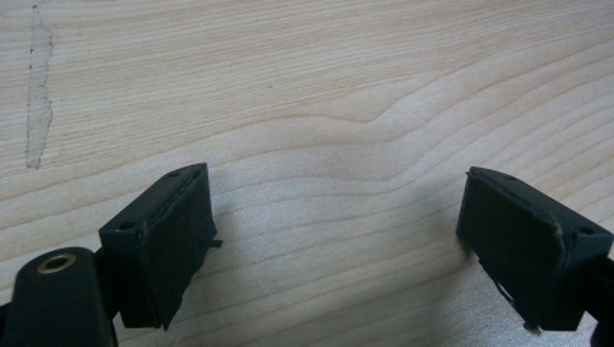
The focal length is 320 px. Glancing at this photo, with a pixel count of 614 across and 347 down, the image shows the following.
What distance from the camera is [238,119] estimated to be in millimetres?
141

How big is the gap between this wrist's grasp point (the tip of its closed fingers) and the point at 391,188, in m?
0.035

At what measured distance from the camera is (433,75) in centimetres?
15.6

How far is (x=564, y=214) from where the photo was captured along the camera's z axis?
0.069 meters

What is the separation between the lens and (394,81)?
0.500 ft

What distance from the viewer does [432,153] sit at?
5.59 inches

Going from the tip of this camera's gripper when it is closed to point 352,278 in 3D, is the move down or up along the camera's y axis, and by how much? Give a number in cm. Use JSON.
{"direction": "down", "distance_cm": 3.4}

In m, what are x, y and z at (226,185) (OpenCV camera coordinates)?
(-0.034, 0.005, 0.132)

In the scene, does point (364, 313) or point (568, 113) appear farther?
point (568, 113)

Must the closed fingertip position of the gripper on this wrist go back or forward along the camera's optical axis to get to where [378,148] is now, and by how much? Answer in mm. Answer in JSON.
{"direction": "forward", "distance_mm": 28}

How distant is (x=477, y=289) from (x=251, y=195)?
0.324ft

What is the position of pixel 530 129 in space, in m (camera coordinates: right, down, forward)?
(0.107, -0.021, 0.149)

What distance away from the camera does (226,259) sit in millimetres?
122

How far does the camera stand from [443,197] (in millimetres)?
136

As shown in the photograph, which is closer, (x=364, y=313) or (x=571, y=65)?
(x=364, y=313)

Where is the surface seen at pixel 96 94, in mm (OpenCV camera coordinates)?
(-94, -35, 139)

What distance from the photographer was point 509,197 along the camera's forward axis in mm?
79

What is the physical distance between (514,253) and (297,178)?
0.267 feet

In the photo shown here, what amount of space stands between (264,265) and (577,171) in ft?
0.486

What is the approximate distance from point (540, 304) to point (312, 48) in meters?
0.136

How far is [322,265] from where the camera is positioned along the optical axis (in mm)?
124

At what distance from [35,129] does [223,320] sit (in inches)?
4.42

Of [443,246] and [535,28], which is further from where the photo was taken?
[535,28]

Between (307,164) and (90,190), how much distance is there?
88mm

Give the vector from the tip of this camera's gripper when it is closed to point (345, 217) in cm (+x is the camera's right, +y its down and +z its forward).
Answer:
(0.6, 1.1, 1.7)
